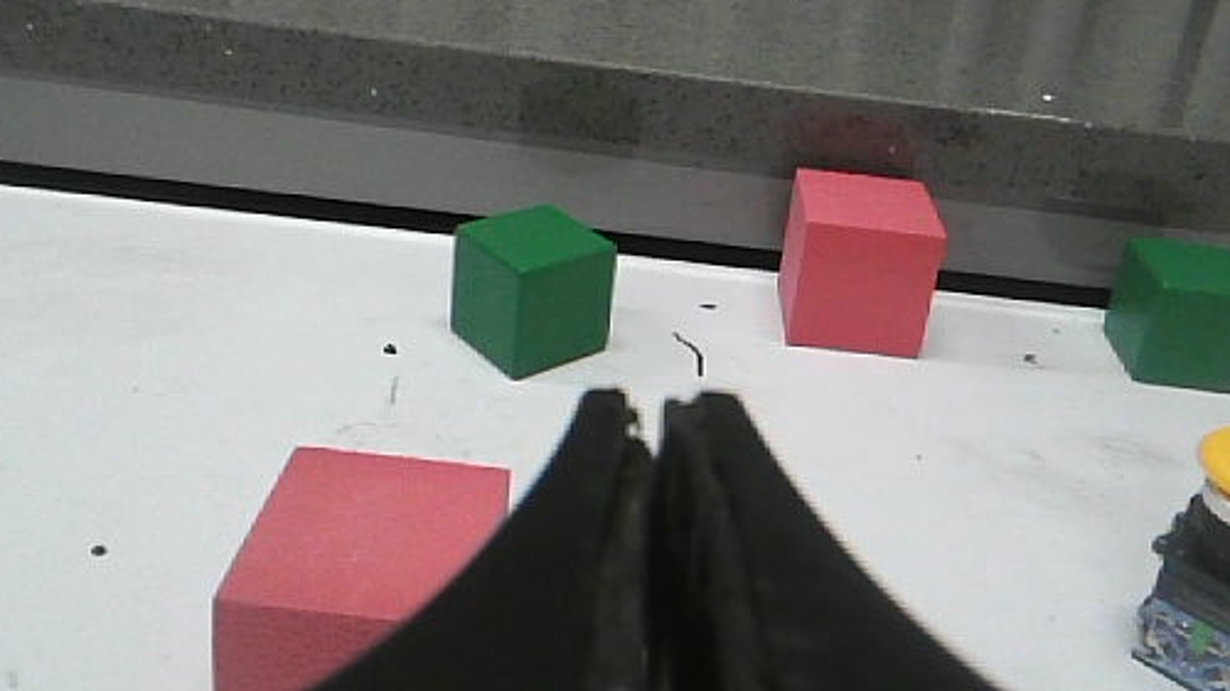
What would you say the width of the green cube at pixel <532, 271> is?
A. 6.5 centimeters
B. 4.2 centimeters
A

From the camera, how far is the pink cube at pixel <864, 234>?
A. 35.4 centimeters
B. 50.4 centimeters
B

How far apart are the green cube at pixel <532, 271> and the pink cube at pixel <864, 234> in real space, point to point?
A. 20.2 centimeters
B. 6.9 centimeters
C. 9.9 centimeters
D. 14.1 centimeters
D

